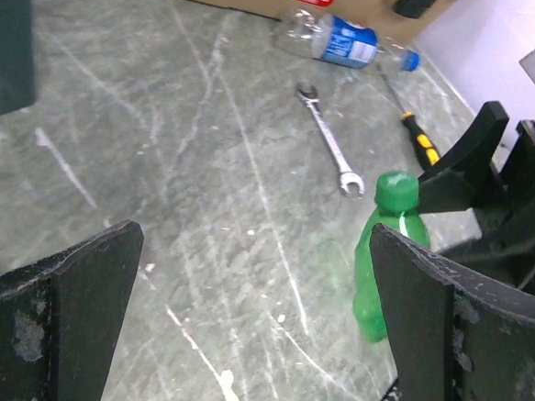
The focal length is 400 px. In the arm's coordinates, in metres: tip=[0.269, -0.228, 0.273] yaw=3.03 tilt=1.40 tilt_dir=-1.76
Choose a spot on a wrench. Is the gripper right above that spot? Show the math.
Wrench: pixel (305, 89)
Spot straight below the gripper: (153, 326)
Error right in the image ≈ 0.155 m
Error up in the image ≈ 0.318 m
Image right, in the arm's axes = (cos(yaw), sin(yaw)) = (cos(3.03), sin(3.03)) = (-0.994, 0.111)
Image up, in the arm's axes = (-sin(yaw), cos(yaw)) = (-0.111, -0.994)
Move = error right × image right + error up × image up = 0.155 × (-0.994, 0.111) + 0.318 × (-0.111, -0.994) = (-0.189, -0.299) m
Goal = tip + move = (0.269, -0.228) + (-0.189, -0.299) = (0.080, -0.527) m
Length of the move = √((-0.189)² + (-0.299)²) = 0.354 m
Lined up (within 0.02 m)? 0.354 ≥ 0.02, so no
